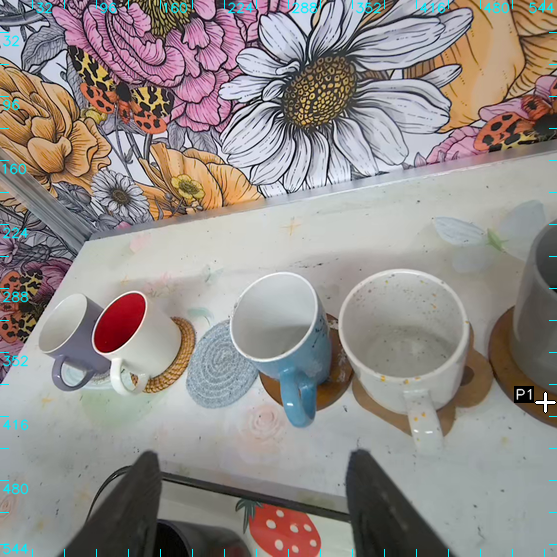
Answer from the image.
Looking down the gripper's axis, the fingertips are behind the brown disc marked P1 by 0.128 meters.
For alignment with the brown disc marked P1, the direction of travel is right.
